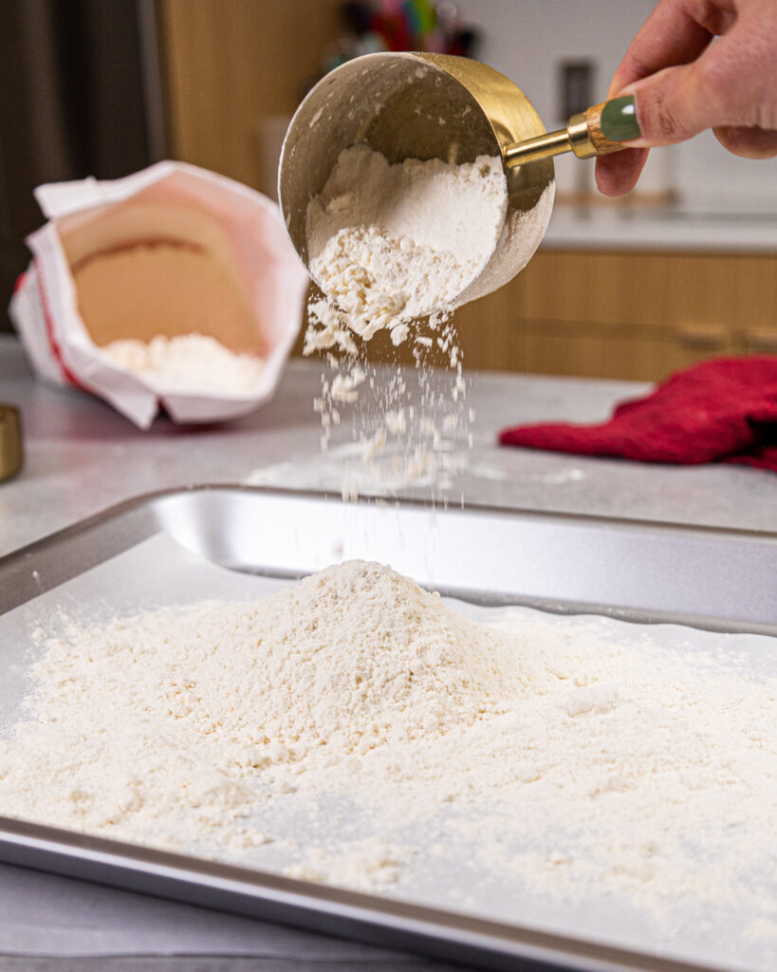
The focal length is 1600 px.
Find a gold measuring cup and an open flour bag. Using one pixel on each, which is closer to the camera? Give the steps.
Gold measuring cup: at (426, 132), depth ≈ 56.2 cm
Open flour bag: at (161, 292), depth ≈ 80.1 cm
Compare the depths: 56.2 < 80.1
Closer: gold measuring cup
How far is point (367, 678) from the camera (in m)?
0.517
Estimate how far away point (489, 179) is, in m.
0.533
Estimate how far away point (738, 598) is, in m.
0.588
